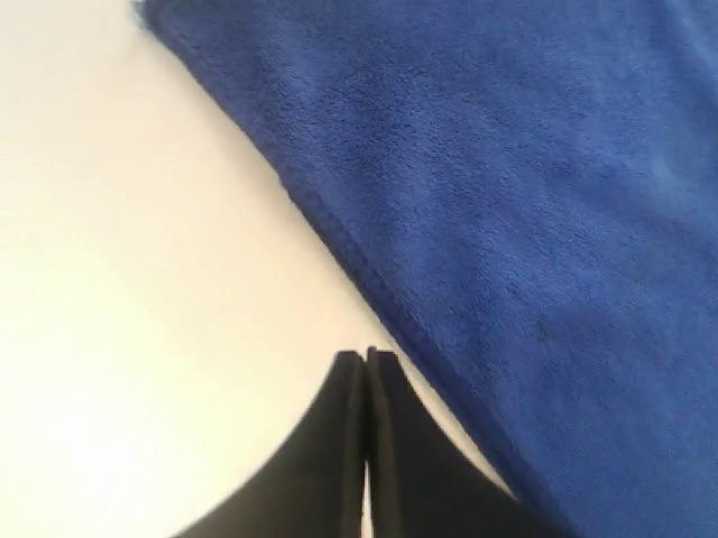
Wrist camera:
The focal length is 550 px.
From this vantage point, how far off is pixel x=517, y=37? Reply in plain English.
19.6 cm, roughly.

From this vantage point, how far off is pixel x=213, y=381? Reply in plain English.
18.7 cm, roughly.

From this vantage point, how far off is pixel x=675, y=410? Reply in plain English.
20.3 cm, roughly.

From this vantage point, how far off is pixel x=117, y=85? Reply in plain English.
18.4 cm, roughly.

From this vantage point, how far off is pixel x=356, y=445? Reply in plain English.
8.2 cm, roughly.

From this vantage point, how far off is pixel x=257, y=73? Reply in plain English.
18.1 cm, roughly.

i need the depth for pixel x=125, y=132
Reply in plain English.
Roughly 18.4 cm.

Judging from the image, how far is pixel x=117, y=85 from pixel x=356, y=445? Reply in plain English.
Roughly 15.2 cm.

